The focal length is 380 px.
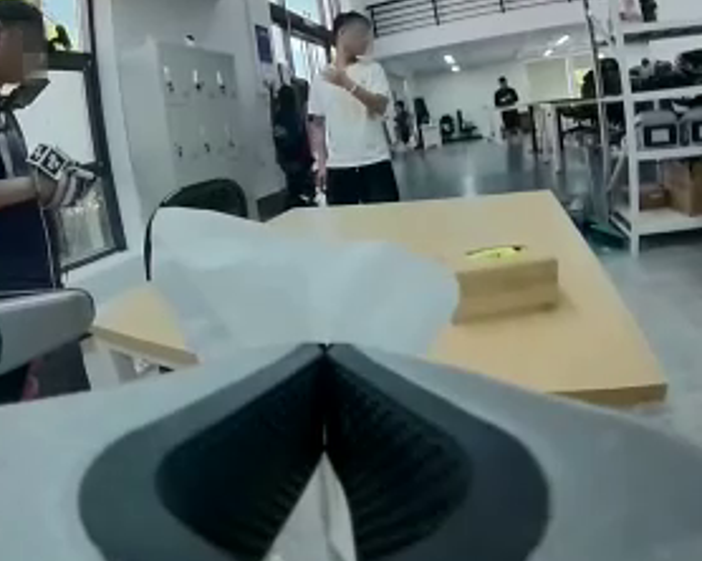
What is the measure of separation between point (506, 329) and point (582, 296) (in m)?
0.14

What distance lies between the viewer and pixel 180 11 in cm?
243.7

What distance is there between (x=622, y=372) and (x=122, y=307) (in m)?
0.88

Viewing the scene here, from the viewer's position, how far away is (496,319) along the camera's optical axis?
0.56 metres

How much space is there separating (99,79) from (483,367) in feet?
9.66

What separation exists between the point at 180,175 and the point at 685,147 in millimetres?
3186

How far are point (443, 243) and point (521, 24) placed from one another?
4589 mm

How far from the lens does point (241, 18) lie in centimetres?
317.6

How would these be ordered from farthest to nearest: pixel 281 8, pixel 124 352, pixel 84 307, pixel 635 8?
pixel 281 8, pixel 635 8, pixel 124 352, pixel 84 307

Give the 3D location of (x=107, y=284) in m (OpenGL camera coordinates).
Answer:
(-1.726, -0.115, -2.516)

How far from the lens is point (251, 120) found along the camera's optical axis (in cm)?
354.0

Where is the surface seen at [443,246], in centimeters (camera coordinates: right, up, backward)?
(22.0, 7.6, -91.1)

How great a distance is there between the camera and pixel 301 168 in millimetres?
3561

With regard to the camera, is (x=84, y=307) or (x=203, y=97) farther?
(x=203, y=97)

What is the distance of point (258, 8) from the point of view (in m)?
3.43

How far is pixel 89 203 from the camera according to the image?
2405 millimetres

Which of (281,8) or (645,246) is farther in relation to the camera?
(281,8)

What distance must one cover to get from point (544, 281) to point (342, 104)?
1.62 m

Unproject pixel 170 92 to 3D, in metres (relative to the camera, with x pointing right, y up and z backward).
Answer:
(-1.166, 1.134, -2.059)

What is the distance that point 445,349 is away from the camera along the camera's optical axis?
52.9 cm

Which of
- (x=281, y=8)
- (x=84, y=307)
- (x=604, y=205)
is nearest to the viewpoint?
(x=84, y=307)

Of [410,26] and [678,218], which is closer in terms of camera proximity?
[678,218]

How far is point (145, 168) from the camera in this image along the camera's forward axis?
2281mm
